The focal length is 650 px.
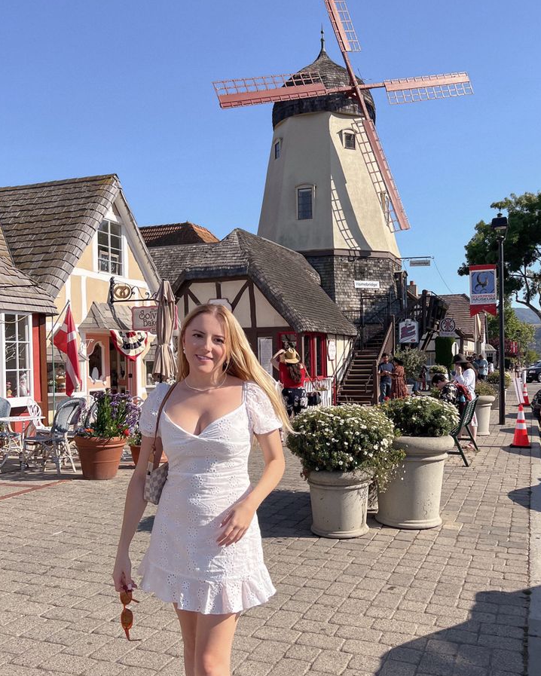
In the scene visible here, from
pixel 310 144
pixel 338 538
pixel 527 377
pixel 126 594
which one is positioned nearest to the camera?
pixel 126 594

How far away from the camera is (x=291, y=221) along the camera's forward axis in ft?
87.9

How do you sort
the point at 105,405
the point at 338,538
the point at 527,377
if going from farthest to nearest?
1. the point at 527,377
2. the point at 105,405
3. the point at 338,538

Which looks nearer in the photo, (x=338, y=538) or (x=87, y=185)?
(x=338, y=538)

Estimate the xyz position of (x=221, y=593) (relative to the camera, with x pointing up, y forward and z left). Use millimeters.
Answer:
(-952, 2416, 184)

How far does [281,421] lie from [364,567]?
3.06 metres

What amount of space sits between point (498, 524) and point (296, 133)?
75.2 feet

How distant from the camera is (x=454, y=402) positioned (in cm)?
1129

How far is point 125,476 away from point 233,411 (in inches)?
282

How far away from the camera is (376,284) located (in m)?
25.8

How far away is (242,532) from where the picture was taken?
2.46 meters

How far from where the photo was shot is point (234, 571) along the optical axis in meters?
2.47

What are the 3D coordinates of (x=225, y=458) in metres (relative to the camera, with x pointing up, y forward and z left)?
(-0.46, 2.50, 0.17)

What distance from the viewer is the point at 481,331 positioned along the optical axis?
60.4 metres

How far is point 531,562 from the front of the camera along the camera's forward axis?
17.9 feet

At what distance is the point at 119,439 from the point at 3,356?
12.0 ft

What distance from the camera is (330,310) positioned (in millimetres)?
23111

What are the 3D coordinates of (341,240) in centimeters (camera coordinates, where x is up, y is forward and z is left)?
(393, 2601, -285)

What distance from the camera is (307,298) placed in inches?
837

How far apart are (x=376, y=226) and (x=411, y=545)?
72.7 feet

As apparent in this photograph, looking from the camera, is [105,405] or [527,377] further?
[527,377]

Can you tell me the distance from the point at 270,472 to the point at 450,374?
47.4 feet

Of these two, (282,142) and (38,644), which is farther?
(282,142)
